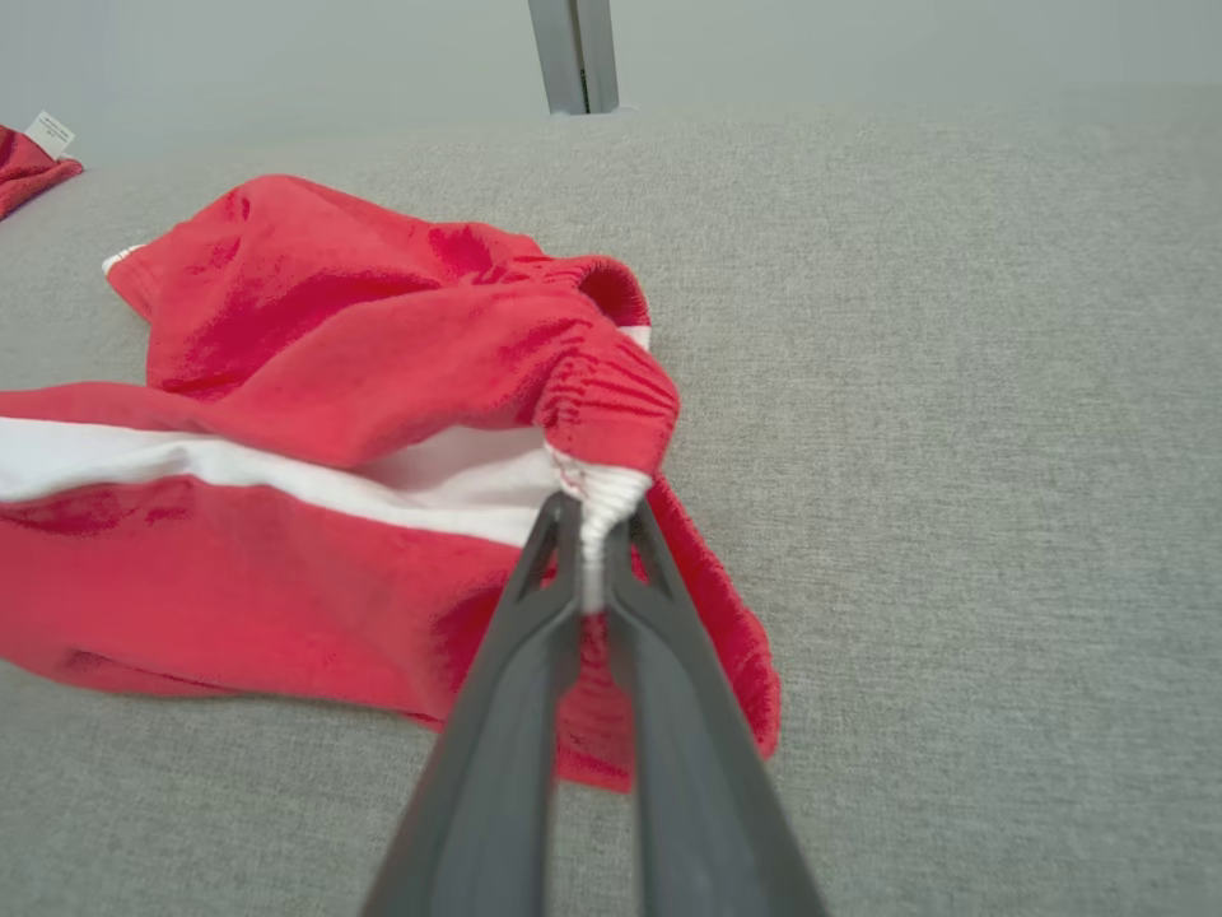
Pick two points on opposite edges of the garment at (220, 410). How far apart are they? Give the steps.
Real size ≈ 18.6 cm
Edges: (151, 691), (279, 177)
Size in pixels = sqrt((279 - 151)^2 + (691 - 177)^2) = 530 px
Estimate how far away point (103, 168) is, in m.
0.465
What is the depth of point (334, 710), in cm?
17.7
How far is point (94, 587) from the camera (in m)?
0.181
